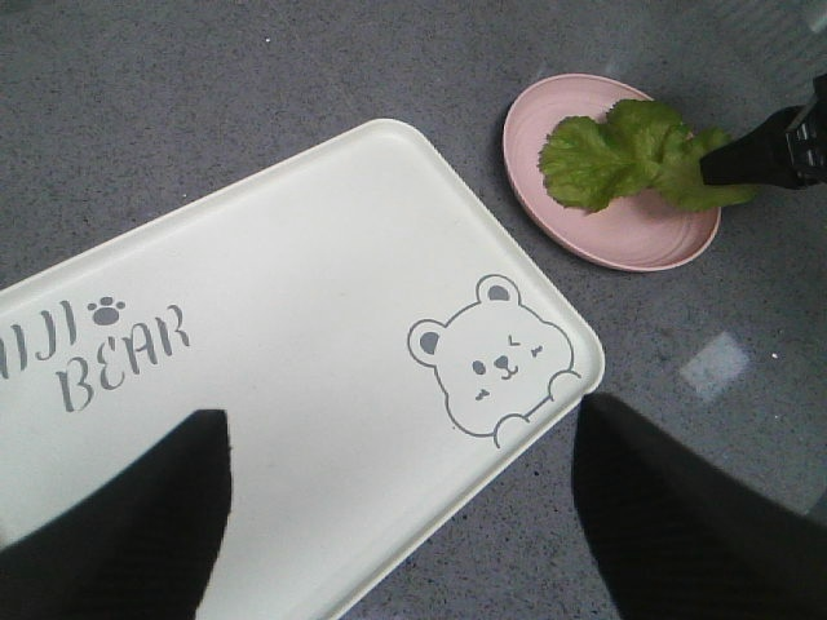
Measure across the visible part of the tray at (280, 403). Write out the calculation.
Actual size ≈ 27.0 cm
Edges: (190, 205), (366, 589)
Size in pixels = √((366 - 190)² + (589 - 205)²) = 422 px
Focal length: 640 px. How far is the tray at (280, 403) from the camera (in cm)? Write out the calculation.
Depth = focal length × actual size / size in pixels = 640 × 27.0 / 422 = 40.9 cm
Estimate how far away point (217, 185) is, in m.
0.463
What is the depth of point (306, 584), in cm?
36.0
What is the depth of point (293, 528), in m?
0.371
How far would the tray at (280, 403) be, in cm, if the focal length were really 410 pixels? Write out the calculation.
Depth = focal length × actual size / size in pixels = 410 × 27.0 / 422 = 26.2 cm
